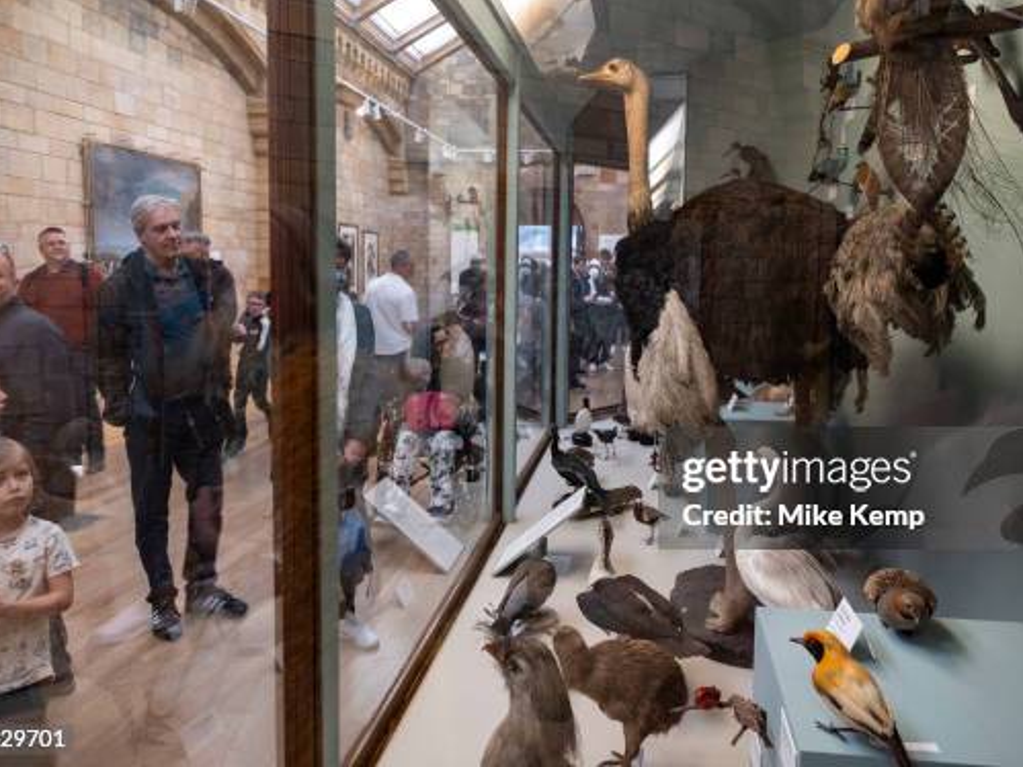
### From this photo, how wide is the taxidermy bird specimen at (720,288)?
That'd be about 1.0 metres.

### How much distance separates the camera from the man in grey jacket at (27,390)?
Estimated at 2.4 metres.

